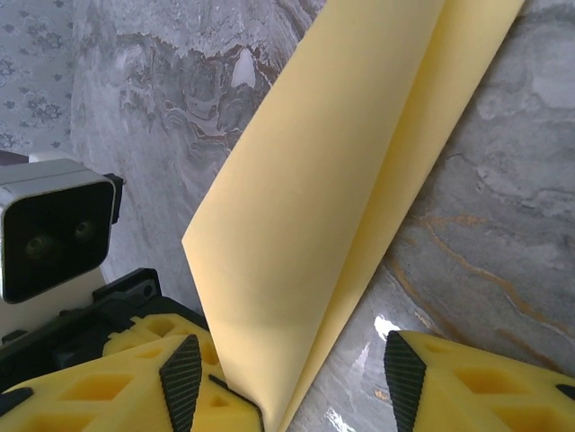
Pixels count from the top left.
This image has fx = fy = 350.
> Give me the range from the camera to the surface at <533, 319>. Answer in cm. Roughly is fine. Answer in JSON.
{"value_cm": 8}
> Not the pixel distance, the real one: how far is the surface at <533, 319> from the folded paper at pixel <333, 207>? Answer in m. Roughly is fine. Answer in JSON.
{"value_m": 0.05}
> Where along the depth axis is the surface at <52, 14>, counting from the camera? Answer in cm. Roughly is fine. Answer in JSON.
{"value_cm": 56}
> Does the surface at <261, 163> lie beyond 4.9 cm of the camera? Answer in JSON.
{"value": true}
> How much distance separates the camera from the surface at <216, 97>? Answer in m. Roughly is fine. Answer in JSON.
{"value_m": 0.19}
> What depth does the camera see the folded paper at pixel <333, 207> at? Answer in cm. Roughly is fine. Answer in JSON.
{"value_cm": 9}
